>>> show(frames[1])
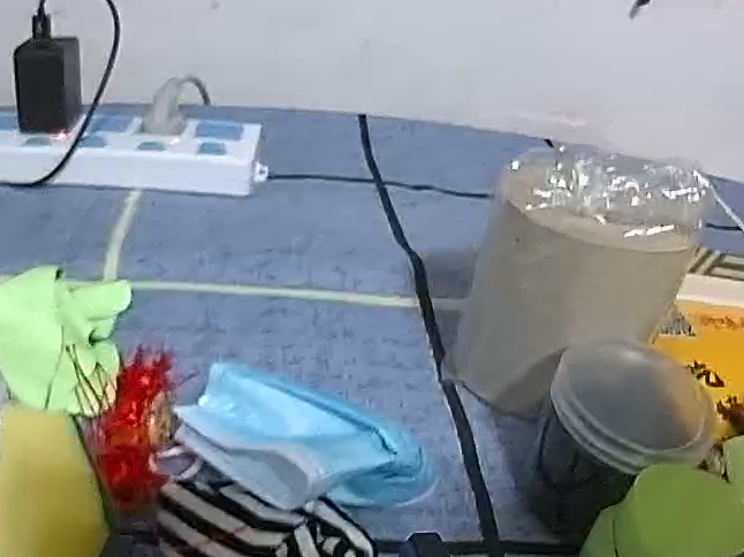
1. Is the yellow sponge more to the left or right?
Left.
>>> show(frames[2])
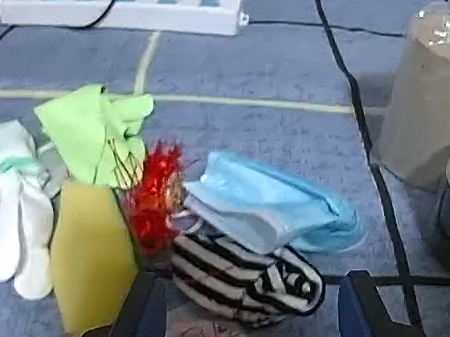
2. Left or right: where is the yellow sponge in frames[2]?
Left.
